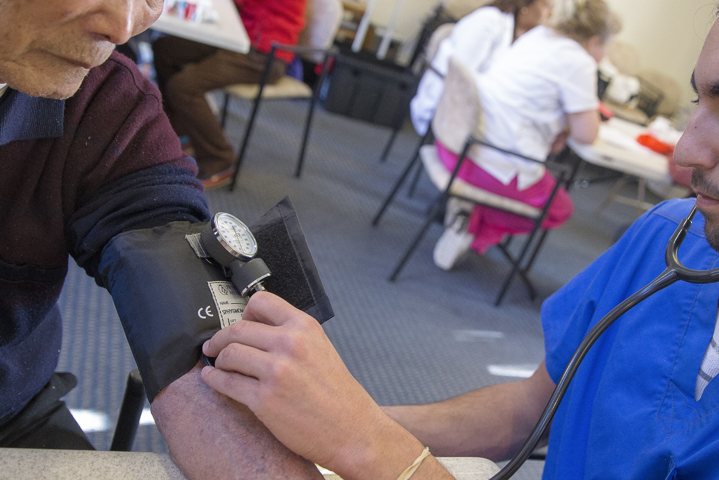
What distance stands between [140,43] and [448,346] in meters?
2.63

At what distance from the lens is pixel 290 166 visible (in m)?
3.48

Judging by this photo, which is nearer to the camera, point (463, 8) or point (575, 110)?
point (575, 110)

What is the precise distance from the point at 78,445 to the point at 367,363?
130 centimetres

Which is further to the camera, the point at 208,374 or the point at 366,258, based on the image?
the point at 366,258

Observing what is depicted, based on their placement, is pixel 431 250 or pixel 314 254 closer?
pixel 314 254

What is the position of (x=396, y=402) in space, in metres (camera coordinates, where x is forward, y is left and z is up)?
(2.05, -0.11, -0.48)

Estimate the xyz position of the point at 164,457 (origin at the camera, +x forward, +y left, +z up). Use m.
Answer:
(0.66, 0.18, -0.20)

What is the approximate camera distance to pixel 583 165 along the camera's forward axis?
218 inches

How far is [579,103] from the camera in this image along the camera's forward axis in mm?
2673

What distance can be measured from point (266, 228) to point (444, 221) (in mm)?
2591

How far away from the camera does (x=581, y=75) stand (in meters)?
2.65

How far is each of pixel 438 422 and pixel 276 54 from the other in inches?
87.1

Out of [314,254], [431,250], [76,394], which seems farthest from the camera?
[431,250]

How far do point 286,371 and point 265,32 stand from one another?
267cm

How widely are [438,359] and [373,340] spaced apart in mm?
234

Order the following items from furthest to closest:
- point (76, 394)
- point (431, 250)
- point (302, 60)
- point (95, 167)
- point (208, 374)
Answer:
point (302, 60) → point (431, 250) → point (76, 394) → point (95, 167) → point (208, 374)

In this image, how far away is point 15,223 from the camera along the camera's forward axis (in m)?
0.80

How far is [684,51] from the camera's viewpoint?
6.97 m

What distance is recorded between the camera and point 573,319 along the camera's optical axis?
1008mm

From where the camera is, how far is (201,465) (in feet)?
2.11

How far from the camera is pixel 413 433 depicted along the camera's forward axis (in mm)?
969

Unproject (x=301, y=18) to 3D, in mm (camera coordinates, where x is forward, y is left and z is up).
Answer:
(3158, 258, 1005)
